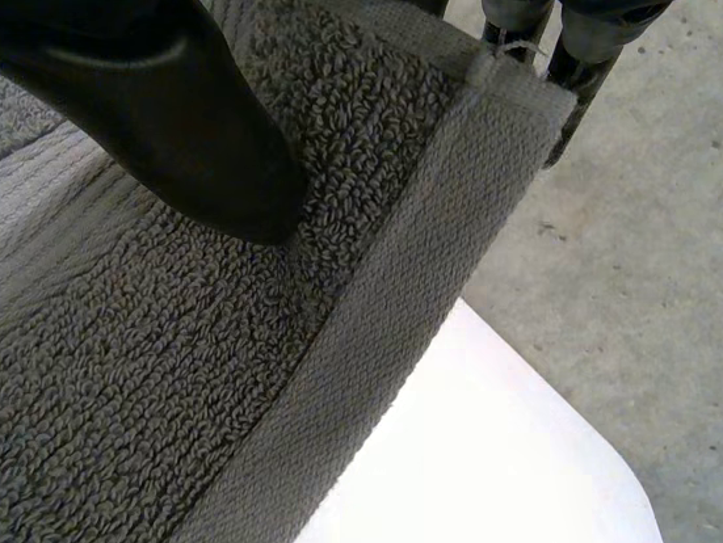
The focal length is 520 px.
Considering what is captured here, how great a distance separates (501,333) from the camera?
53.3 cm

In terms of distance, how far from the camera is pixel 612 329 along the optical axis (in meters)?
0.50

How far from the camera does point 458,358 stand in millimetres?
439

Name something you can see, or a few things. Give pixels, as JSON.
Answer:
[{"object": "terry", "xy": [118, 405]}]

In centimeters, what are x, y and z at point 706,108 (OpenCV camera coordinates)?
(28.4, -13.5, 44.0)

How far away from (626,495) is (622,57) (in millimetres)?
378

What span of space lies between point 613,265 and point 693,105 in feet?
0.48

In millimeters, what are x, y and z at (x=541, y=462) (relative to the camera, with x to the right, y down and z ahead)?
(139, 149, 404)

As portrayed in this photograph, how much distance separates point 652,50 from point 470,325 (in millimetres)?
279

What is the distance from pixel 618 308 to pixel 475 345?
0.14m

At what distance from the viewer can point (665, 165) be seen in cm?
45.8

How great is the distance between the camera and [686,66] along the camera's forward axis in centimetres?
43.8

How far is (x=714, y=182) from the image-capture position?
0.45 m

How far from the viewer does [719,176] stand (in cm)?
44.8

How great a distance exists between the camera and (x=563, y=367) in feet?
1.71
